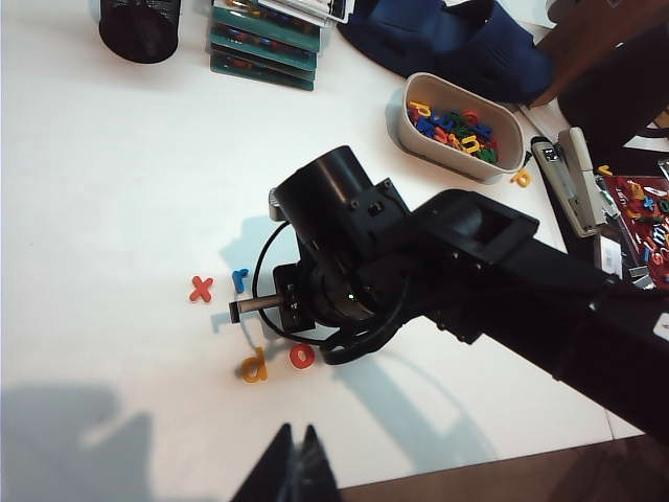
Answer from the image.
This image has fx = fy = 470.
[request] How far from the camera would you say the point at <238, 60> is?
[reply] Approximately 58.2 cm.
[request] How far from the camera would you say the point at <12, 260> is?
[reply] Approximately 41.6 cm.
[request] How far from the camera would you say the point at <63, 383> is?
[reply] Approximately 39.6 cm.
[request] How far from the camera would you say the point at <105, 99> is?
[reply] Approximately 50.6 cm.
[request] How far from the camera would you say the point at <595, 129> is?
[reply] Approximately 78.2 cm.
